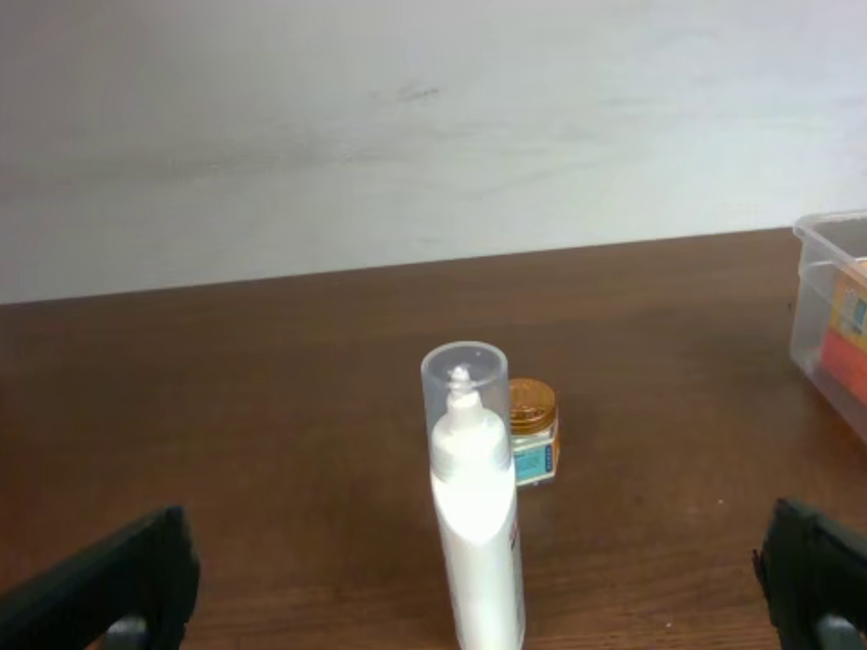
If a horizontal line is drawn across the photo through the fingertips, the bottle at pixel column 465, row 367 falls above it.
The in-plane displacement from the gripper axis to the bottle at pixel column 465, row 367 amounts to 5 mm left and 24 mm down.
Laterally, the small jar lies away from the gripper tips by 26 mm right.
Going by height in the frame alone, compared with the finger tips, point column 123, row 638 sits lower.
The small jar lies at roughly 317 mm from the camera.
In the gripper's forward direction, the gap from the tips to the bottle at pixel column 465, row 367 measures 95 mm.
